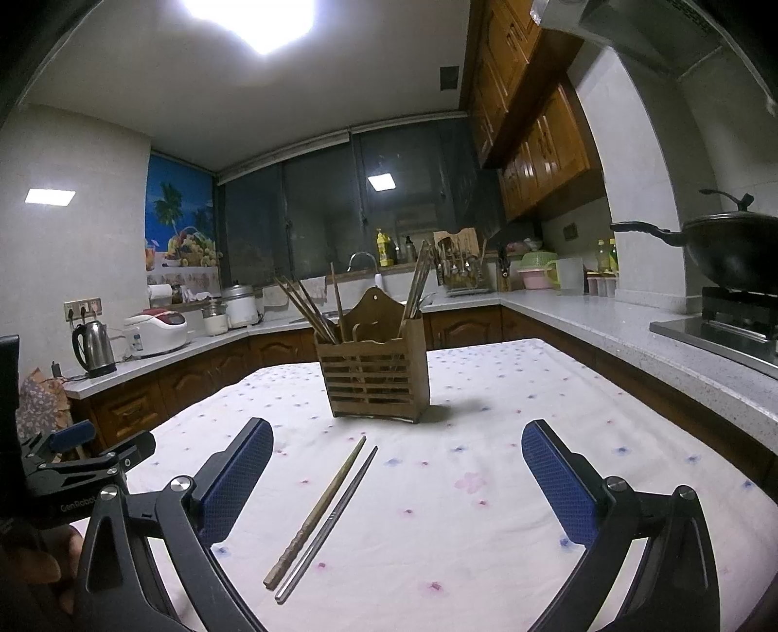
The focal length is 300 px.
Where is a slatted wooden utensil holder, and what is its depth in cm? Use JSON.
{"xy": [374, 374], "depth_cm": 40.0}
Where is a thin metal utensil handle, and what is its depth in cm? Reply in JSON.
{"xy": [298, 571], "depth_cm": 15.6}
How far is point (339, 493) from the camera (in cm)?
25.3
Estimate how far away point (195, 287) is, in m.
1.950
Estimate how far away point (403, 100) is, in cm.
168.8
